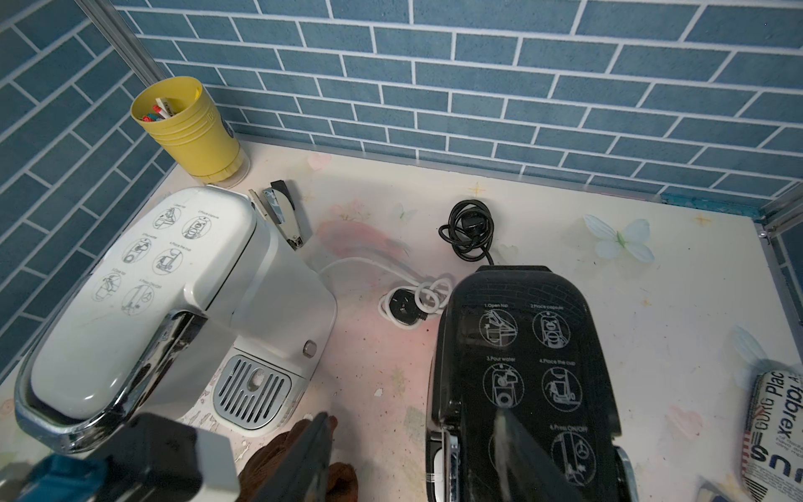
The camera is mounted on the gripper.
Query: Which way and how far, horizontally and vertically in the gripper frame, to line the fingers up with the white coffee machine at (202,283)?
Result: left by 16.0 centimetres, down by 2.5 centimetres
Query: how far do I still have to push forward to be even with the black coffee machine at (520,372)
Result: 5.9 centimetres
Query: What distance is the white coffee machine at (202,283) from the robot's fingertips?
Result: 20.5 centimetres
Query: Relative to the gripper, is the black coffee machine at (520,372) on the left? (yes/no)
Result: no
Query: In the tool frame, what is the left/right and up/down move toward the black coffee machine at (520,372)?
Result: right by 6.6 centimetres, down by 4.0 centimetres
